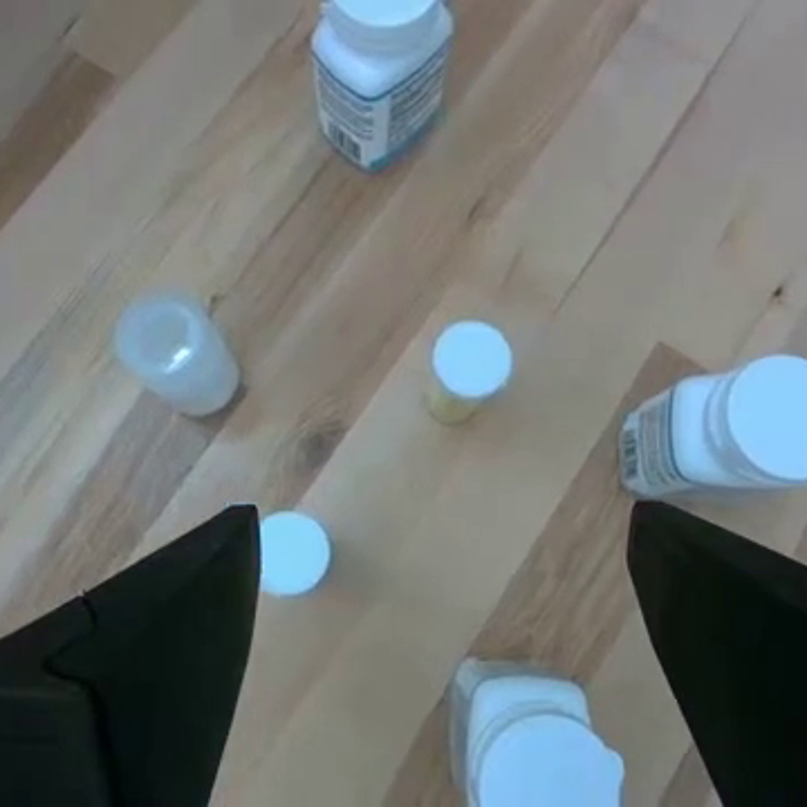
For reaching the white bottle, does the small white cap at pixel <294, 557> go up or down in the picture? down
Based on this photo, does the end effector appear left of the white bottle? yes
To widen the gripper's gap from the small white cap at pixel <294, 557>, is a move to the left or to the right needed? right
